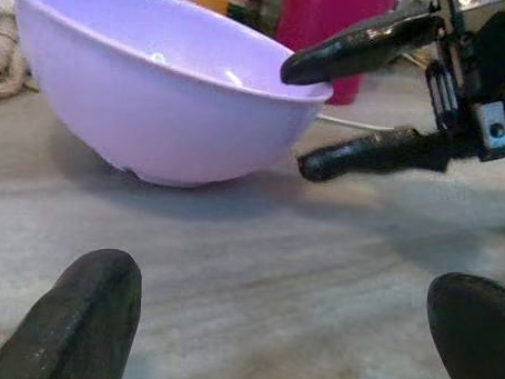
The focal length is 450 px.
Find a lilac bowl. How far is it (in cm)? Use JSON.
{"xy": [164, 83], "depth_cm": 14.6}
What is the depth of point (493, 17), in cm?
17.4
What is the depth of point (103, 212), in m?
0.189
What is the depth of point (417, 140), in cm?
19.9
